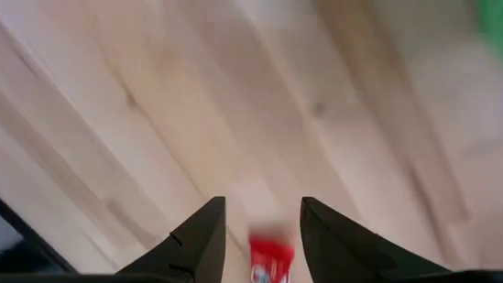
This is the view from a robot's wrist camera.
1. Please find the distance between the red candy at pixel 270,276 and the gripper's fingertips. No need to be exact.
About 13 cm from the red candy at pixel 270,276.
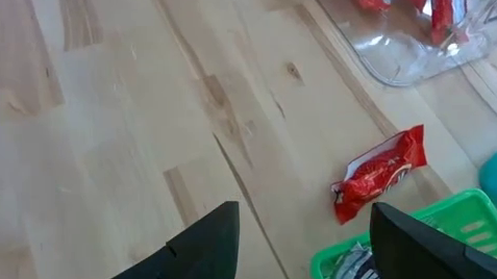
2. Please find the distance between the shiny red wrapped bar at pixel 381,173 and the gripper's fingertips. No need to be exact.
About 14 cm from the shiny red wrapped bar at pixel 381,173.
